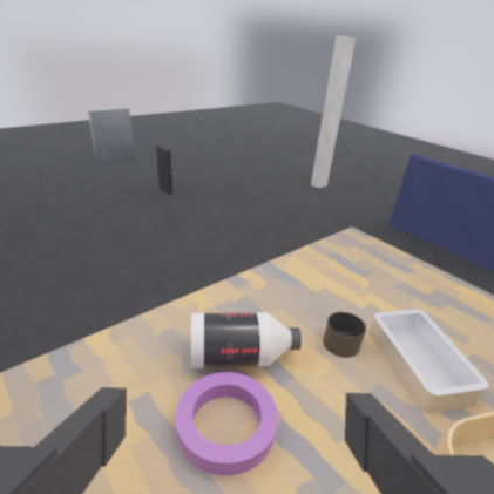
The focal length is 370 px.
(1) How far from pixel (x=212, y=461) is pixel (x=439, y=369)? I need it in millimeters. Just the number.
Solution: 329
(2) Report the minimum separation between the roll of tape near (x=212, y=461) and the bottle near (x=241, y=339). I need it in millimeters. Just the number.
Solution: 11
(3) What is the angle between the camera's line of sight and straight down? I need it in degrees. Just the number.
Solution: 60
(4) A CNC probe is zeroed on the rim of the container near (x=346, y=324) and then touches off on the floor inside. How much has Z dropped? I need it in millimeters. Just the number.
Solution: 36
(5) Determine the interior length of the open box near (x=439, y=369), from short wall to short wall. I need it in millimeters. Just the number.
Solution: 131
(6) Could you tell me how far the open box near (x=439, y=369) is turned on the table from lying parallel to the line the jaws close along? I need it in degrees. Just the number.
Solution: 79
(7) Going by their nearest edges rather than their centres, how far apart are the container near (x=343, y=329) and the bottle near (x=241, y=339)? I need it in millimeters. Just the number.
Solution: 46
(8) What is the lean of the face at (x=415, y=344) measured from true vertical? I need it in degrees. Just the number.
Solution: 90
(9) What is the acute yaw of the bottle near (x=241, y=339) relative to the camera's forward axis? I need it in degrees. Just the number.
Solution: 83
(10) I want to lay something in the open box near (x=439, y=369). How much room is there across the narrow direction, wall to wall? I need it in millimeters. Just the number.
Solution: 67
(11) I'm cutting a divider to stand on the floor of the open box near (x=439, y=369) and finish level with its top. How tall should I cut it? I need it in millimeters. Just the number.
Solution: 26
